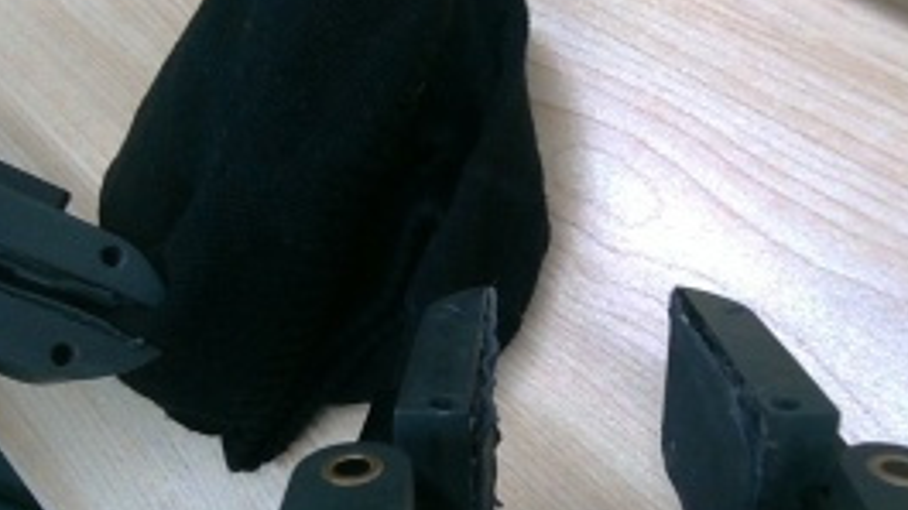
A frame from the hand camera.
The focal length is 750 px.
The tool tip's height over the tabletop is 2.8 cm.
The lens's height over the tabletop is 13.6 cm.
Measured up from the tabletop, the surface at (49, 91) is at 0.0 cm.
